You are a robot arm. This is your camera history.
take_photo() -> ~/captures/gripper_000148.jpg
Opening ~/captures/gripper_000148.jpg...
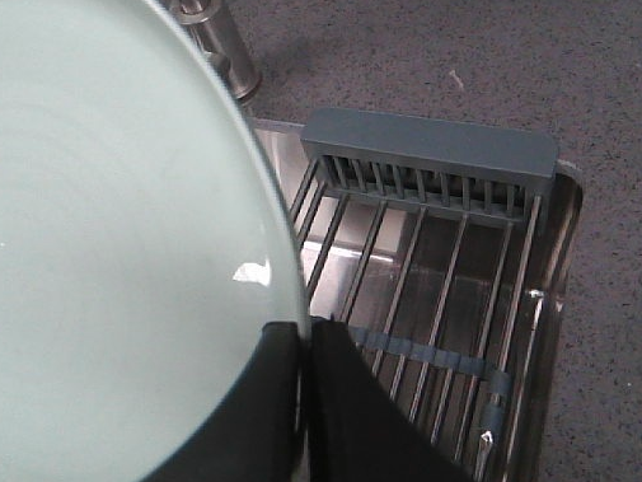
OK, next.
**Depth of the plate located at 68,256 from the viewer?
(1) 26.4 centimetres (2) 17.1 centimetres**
2

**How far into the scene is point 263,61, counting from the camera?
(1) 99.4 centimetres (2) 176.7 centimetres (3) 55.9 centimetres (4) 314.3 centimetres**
3

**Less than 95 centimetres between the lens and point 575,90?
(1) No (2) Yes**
2

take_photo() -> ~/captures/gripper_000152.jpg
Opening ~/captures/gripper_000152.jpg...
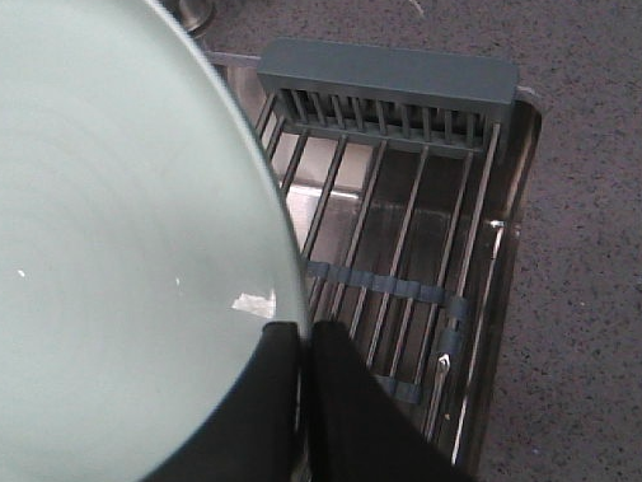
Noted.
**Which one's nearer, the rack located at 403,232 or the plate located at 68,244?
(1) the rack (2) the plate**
2

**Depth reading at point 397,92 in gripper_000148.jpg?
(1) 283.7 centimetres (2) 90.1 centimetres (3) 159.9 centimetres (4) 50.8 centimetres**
4

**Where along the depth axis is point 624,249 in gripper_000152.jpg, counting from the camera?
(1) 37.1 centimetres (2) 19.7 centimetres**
1

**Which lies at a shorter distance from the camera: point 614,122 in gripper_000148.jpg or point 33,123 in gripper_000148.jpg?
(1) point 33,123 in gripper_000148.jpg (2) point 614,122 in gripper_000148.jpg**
1

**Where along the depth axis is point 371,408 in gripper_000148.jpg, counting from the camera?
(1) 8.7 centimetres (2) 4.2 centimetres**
1

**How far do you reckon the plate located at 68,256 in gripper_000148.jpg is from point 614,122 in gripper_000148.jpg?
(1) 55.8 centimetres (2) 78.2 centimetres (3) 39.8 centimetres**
3

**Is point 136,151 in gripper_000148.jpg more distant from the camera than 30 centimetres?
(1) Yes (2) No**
2

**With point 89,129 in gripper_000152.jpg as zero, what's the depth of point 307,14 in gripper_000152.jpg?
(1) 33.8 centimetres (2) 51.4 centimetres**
1

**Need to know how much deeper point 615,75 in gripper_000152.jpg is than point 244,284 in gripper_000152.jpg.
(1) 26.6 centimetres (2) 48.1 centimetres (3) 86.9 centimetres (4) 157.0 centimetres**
1

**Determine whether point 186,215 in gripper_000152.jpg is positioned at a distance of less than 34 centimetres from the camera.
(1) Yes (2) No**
1

